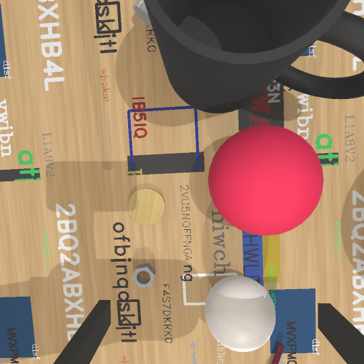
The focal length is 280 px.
right of the claw: the bolt at (278, 354)? (Y/N)
Y
right of the claw: the mug? (Y/N)
Y
right of the claw: the coin? (Y/N)
N
right of the claw: the nut? (Y/N)
N
In the gripper frame, how far must I translate up or down so I'm aligned with the bolt at (278, 354)?
down: 1.8 inches
